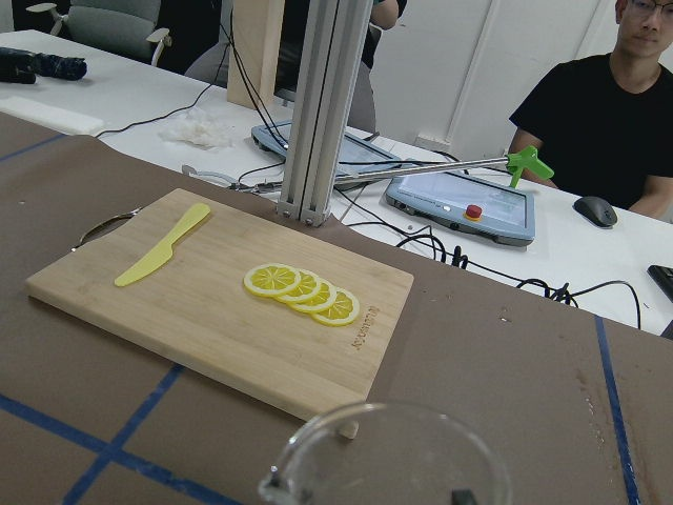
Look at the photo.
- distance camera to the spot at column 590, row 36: 208.6 centimetres
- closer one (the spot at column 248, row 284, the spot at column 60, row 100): the spot at column 248, row 284
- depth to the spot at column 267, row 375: 41.6 centimetres
